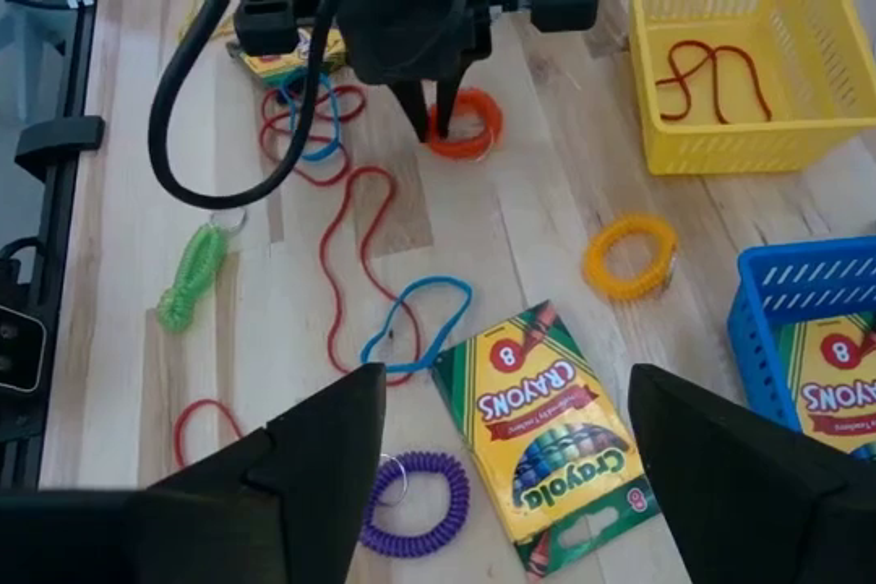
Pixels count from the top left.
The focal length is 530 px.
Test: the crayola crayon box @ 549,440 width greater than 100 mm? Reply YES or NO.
NO
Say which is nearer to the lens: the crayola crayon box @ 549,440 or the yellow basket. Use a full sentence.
The nearer to the camera, of the crayola crayon box @ 549,440 and the yellow basket, is the crayola crayon box.
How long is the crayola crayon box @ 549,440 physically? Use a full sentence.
The longest side of the crayola crayon box @ 549,440 is approximately 115 mm.
